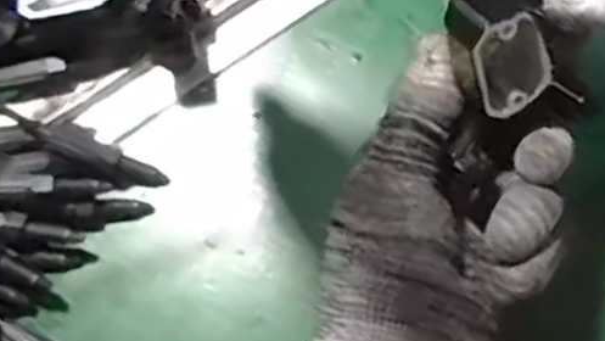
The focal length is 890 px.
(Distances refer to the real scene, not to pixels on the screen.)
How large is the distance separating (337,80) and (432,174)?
12.3 centimetres

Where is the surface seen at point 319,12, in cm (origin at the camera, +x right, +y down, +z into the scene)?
(0.8, -7.4, 41.6)

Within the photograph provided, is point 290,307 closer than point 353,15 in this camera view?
Yes

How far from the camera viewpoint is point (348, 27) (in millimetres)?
412

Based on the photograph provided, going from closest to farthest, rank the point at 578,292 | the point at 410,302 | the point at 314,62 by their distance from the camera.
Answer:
1. the point at 410,302
2. the point at 578,292
3. the point at 314,62

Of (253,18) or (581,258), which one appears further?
(253,18)

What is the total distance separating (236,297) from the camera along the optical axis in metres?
0.38

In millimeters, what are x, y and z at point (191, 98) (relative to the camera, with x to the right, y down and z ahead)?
(-49, -33, 406)

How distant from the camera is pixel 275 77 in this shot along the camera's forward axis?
16.04 inches

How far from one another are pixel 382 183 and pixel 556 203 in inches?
2.37

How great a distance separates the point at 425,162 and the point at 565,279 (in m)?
0.11

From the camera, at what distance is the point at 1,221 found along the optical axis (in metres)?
0.38

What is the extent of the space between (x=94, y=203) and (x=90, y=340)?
56 millimetres

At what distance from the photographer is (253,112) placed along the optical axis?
0.40 m

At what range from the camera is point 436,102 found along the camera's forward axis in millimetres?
293

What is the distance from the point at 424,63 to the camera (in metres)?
0.30

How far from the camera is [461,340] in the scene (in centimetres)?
29.3

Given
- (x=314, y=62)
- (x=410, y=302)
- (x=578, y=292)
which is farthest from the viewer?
(x=314, y=62)

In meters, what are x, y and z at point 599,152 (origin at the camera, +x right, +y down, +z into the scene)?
(0.131, -0.007, 0.380)

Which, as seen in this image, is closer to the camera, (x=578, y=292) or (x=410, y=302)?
(x=410, y=302)

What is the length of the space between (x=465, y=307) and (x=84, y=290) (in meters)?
0.17

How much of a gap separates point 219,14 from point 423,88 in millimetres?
147

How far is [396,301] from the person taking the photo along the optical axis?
11.16 inches
